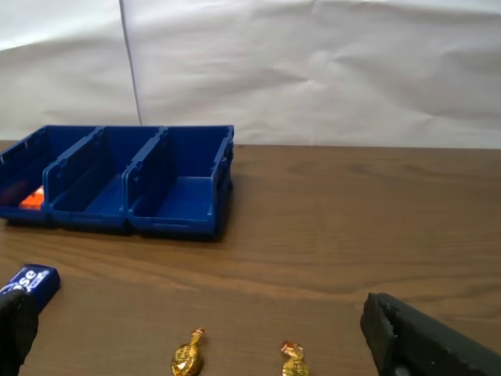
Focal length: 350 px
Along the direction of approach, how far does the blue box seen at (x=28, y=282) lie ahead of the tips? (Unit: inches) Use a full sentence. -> The along-axis distance from the fingertips to the blue box seen at (x=28, y=282) works out to 6.5 inches.
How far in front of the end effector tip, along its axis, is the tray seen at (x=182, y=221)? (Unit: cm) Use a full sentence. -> Counting only the direction the gripper points, the tray seen at (x=182, y=221) is ahead of the jaw tips by 23.4 centimeters.
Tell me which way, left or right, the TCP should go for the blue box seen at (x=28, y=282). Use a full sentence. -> Horizontally, the blue box seen at (x=28, y=282) is offset from the gripper to the left.
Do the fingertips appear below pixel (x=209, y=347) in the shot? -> No.
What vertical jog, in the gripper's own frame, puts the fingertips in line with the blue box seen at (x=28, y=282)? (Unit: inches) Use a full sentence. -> The gripper's vertical error to the blue box seen at (x=28, y=282), expressed in its own frame, is 6.1 inches down.
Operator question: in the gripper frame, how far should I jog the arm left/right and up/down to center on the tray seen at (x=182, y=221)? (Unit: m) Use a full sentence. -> To line the gripper up with the tray seen at (x=182, y=221) in its own frame, it should move 0.026 meters left and 0.135 meters down.
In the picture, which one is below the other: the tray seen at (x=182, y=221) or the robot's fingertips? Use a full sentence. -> In the picture, the robot's fingertips are below the tray seen at (x=182, y=221).
